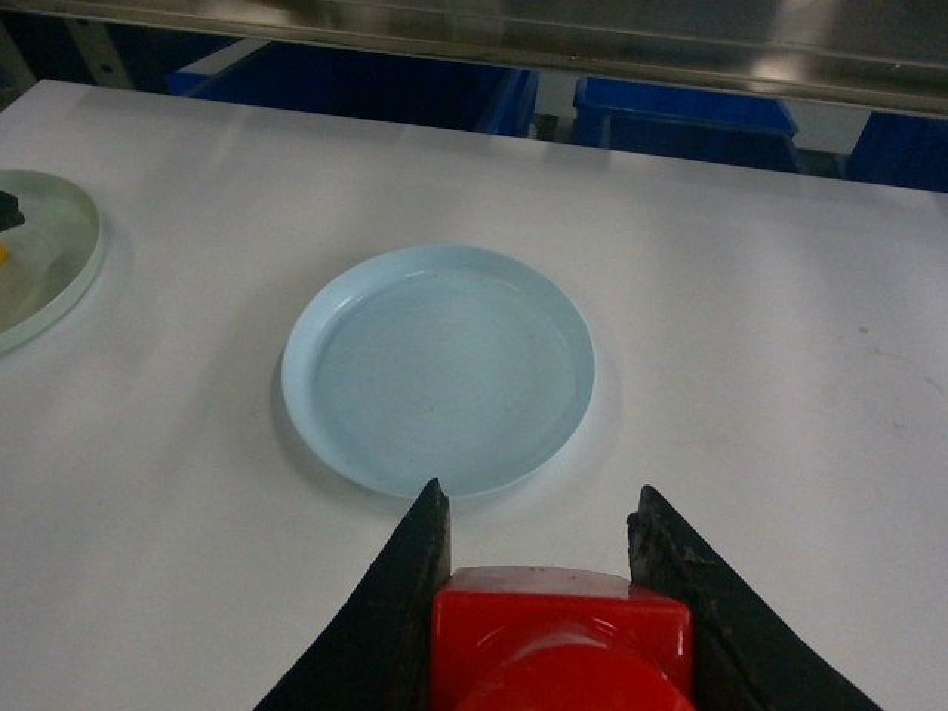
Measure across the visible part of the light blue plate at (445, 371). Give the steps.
True size ~ 18.1 cm
Edge pixels: (283, 371), (593, 371)
Size in pixels = 593 - 283 = 310 px
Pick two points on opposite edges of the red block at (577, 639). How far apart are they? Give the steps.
True size ~ 3.2 cm
Edge pixels: (433, 639), (691, 639)
Size in pixels = 691 - 433 = 258 px
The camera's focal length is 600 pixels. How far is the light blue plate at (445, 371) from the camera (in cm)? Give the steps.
Depth = focal length * true size / size in pixels = 600 * 18.1 / 310 = 35.0 cm
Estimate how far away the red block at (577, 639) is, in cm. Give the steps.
Depth = focal length * true size / size in pixels = 600 * 3.2 / 258 = 7.4 cm
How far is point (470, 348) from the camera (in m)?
0.375
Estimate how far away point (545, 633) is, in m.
0.072
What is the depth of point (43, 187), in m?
0.437
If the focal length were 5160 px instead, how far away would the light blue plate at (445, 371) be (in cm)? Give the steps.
Depth = focal length * true size / size in pixels = 5160 * 18.1 / 310 = 301.3 cm
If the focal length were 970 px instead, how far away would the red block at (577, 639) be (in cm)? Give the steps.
Depth = focal length * true size / size in pixels = 970 * 3.2 / 258 = 12.0 cm
